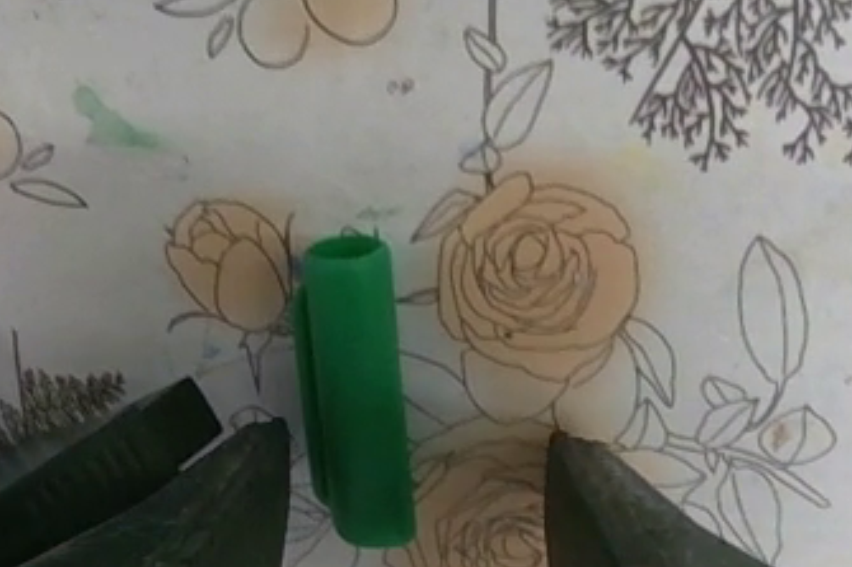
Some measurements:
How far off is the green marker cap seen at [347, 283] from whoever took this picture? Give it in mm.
About 134 mm.
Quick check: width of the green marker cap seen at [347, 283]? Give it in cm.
Looks like 1.4 cm.
